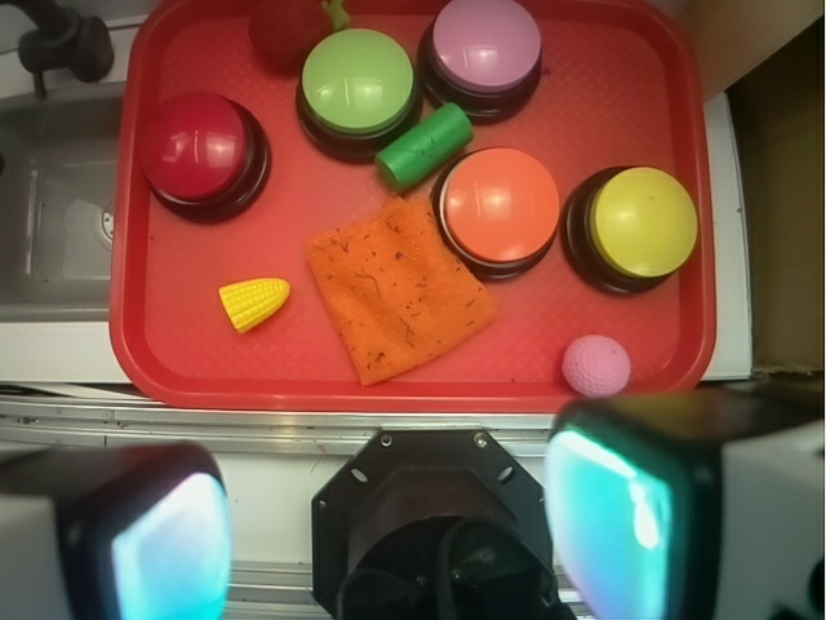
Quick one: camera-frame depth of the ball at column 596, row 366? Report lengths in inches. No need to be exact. Roughly 10 inches from the viewpoint.
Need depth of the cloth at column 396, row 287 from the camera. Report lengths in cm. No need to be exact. Roughly 26 centimetres from the viewpoint.
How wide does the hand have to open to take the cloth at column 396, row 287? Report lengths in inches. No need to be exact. Roughly 3 inches.
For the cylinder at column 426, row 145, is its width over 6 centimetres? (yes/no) no
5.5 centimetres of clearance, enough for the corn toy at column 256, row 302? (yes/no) yes
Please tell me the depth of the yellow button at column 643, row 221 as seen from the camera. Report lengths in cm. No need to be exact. It's about 26 centimetres away.
